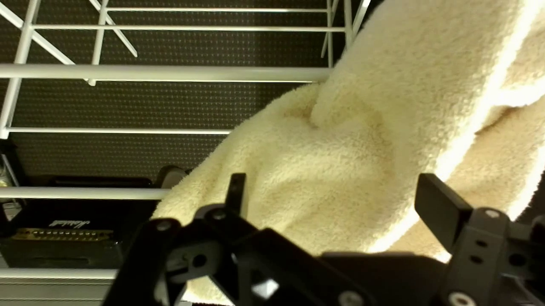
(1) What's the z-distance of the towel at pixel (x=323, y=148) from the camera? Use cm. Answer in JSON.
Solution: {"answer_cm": 19.2}
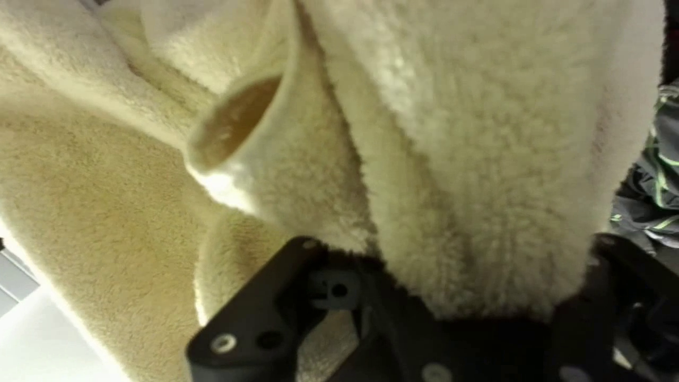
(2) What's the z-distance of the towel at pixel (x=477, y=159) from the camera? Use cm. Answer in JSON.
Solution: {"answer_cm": 8.6}
